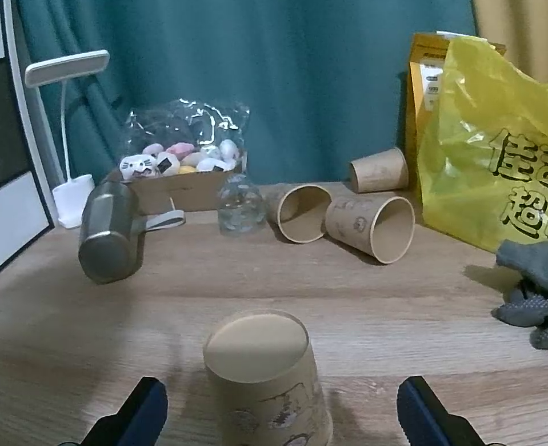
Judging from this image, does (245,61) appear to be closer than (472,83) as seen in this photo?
No

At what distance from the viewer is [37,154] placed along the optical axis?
1.887ft

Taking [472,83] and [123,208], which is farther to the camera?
[123,208]

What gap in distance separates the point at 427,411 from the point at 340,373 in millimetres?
159

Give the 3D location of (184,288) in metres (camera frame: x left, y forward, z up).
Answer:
(0.096, 0.361, -0.067)

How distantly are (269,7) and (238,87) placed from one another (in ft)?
0.516

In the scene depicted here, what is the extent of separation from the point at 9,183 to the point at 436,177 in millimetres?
690

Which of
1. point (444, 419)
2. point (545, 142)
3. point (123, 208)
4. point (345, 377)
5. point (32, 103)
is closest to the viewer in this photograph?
point (444, 419)

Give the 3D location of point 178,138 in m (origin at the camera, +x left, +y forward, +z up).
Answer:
(0.161, 0.573, 0.148)

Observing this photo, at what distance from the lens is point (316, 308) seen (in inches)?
12.00

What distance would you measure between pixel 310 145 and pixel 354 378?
0.469 meters

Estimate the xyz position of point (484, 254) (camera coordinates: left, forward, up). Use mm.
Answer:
(-240, 351, -26)

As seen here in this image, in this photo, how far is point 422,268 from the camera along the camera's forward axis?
0.343 meters

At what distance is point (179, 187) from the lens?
54.6cm

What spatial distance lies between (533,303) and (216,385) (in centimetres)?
25.7

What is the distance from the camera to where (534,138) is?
1.050 feet

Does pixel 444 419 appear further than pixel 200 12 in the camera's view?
No

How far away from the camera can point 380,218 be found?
38.3cm

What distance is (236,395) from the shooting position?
141 millimetres

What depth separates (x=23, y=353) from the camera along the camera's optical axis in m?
0.281

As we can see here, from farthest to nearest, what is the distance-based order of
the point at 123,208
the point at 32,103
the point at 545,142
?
the point at 32,103, the point at 123,208, the point at 545,142

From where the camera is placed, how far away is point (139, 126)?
0.583 meters

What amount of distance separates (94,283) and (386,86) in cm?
50.8
